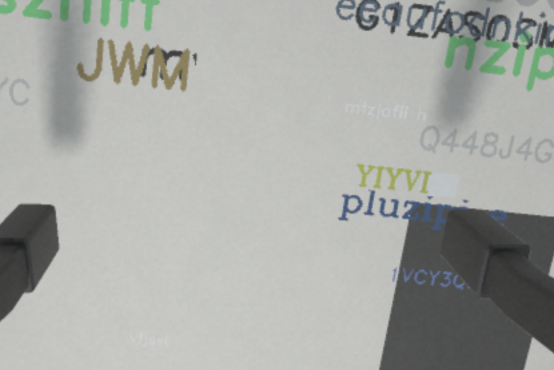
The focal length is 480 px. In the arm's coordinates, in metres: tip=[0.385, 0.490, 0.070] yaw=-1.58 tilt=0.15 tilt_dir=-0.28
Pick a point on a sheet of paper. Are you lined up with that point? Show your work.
Sheet of paper: pixel (246, 154)
Where the gripper would land: (242, 207)
Offset right in the picture ≈ 0.001 m
Offset up in the picture ≈ 0.016 m
Picture right, in the arm's axes = (cos(yaw), sin(yaw)) = (cos(-1.58), sin(-1.58)) = (-0.009, -1.000)
Picture up, in the arm's axes = (-sin(yaw), cos(yaw)) = (1.000, -0.009)
Move = offset right × picture right + offset up × picture up = 0.001 × (-0.009, -1.000) + 0.016 × (1.000, -0.009) = (0.016, -0.001) m
Goal = tip + move = (0.385, 0.490) + (0.016, -0.001) = (0.401, 0.489) m
Distance to move = √(0.016² + (-0.001)²) = 0.016 m
Lined up (within 0.02 m)? 0.016 < 0.02, so yes
